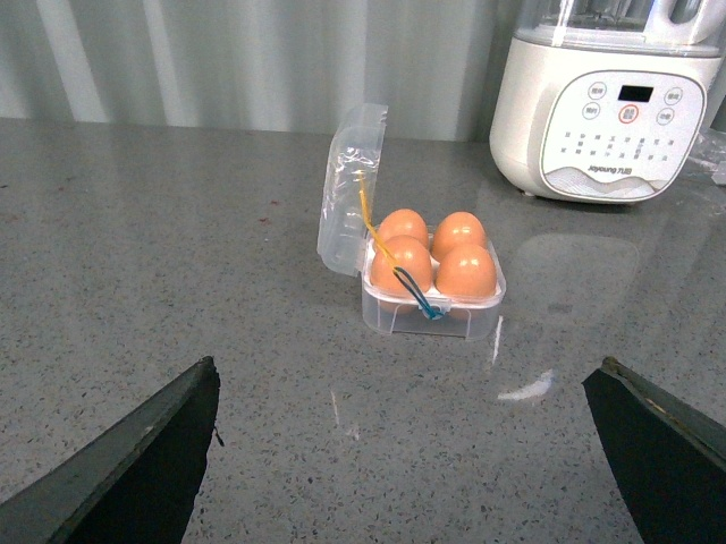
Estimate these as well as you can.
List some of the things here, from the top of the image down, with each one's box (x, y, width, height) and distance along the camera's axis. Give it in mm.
white blender: [490, 0, 236, 203], 441 mm
clear plastic egg carton: [318, 104, 188, 236], 280 mm
brown egg: [378, 209, 51, 39], 334 mm
brown egg: [431, 212, 56, 50], 331 mm
brown egg: [370, 236, 62, 63], 297 mm
brown egg: [436, 244, 61, 55], 294 mm

